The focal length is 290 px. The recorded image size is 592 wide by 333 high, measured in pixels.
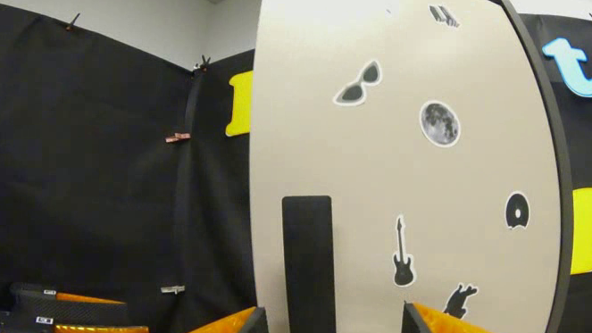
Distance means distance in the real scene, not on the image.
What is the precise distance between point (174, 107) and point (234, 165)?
0.460 m

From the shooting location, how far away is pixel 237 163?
93.1 cm

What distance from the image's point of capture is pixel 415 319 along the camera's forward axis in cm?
11.1

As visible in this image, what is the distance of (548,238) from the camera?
0.703 feet

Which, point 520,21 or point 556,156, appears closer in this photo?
point 556,156

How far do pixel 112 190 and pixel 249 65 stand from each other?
716 mm

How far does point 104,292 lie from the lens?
0.644 meters

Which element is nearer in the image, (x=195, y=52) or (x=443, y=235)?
(x=443, y=235)

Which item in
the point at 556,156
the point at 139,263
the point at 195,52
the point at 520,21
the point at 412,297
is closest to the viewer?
the point at 412,297

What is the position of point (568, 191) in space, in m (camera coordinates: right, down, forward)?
(0.312, 0.027, 0.218)

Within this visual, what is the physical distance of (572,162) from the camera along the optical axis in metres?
0.555

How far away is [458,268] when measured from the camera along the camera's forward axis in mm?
200

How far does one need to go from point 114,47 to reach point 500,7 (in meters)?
1.325

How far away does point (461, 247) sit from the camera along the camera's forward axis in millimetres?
204

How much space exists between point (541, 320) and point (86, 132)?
4.075 feet

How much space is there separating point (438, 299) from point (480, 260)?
57 mm

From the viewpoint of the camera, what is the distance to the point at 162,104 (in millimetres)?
1075

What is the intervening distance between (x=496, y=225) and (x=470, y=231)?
1.40 inches

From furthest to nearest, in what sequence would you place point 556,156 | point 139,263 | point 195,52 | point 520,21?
point 195,52
point 139,263
point 520,21
point 556,156

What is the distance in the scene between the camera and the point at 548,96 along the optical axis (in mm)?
245

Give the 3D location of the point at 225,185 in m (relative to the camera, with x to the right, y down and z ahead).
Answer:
(-0.237, 0.069, 0.934)

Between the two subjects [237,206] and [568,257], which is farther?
[237,206]

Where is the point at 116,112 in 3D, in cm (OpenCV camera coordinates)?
(-68.6, -24.0, 92.0)
